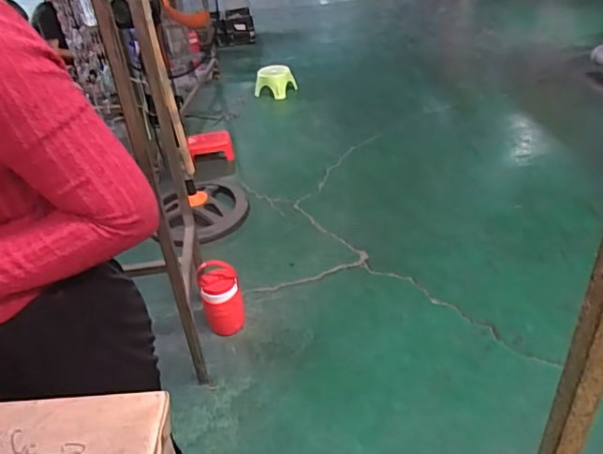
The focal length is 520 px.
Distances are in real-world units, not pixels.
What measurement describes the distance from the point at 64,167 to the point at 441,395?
51.80 inches

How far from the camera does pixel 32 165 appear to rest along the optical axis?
0.512m

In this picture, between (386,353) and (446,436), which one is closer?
(446,436)

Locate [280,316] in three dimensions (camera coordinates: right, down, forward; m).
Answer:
(-0.075, 0.318, 1.858)

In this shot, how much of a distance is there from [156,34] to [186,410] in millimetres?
1408

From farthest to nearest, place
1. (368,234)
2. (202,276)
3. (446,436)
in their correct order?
(368,234), (202,276), (446,436)

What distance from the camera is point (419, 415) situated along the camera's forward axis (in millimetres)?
1476

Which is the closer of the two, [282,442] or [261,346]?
[282,442]

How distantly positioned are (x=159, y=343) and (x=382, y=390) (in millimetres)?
734

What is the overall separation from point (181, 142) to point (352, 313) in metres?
1.084

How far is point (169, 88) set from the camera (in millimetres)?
2183

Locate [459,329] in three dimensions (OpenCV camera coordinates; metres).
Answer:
(0.526, 0.342, 1.744)

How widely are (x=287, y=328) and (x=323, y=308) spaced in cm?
15.1

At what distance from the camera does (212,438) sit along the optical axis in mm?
1484

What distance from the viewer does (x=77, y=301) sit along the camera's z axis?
0.665 m

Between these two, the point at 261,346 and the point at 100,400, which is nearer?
the point at 100,400

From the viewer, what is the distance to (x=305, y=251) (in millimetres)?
2135

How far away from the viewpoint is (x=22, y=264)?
0.557 meters

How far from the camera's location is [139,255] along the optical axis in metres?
1.760

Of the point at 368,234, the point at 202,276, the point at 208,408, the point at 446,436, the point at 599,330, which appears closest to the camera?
the point at 599,330

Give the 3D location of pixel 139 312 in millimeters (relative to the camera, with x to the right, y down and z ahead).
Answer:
(-250, 133, 810)

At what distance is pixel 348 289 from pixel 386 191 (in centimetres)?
75.8

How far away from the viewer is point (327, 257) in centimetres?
209.3
